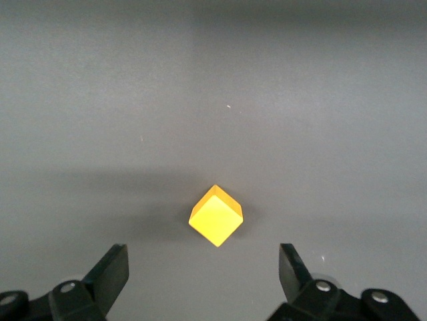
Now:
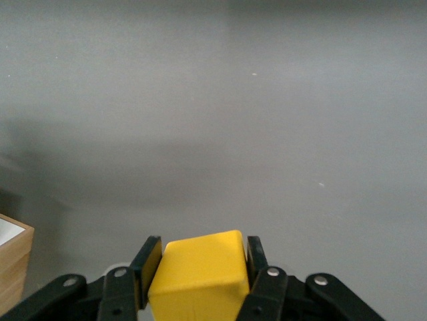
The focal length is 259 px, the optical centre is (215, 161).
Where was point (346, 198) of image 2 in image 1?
[358, 276]
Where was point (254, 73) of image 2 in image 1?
[229, 105]
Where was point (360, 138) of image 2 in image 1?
[374, 194]
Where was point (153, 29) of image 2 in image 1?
[86, 42]
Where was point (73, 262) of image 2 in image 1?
out of view
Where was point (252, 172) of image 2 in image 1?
[228, 243]
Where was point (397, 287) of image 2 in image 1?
out of view
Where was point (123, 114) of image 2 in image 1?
[40, 158]
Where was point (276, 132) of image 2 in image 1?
[260, 186]
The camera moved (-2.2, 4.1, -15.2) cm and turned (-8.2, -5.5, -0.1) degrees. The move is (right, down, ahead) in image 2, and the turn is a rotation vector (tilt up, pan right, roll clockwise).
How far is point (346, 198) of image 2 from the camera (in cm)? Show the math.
Match in image 1: (358, 276)
Lens distortion: small
Corrected for the turn = (358, 276) rotated by (8.2, 5.5, 0.1) degrees = (383, 240)
Parallax in y = 240 - 198 = 42 px
Pixels from centre = 240 - 161 = 79 px
Depth = (focal length × move down - pixels from centre × move ahead) / parallax = (259 × 4.1 - 79 × (-15.2)) / 42 = (1061.9 - (-1200.8)) / 42 = 2262.7 / 42 = 53.9 cm
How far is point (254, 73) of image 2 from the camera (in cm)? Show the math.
Match in image 1: (229, 105)
Lens distortion: small
Corrected for the turn = (229, 105) rotated by (8.2, 5.5, 0.1) degrees = (255, 64)
Parallax in y = 64 - 73 = -9 px, too small to triangulate
Estimated depth ≈ 48.0 cm
